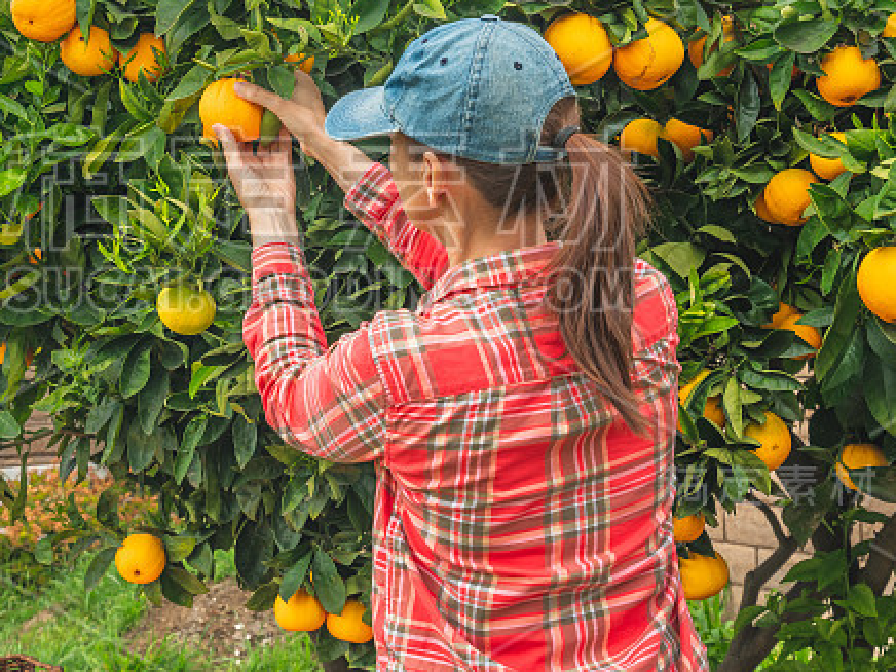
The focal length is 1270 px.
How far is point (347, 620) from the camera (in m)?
1.994
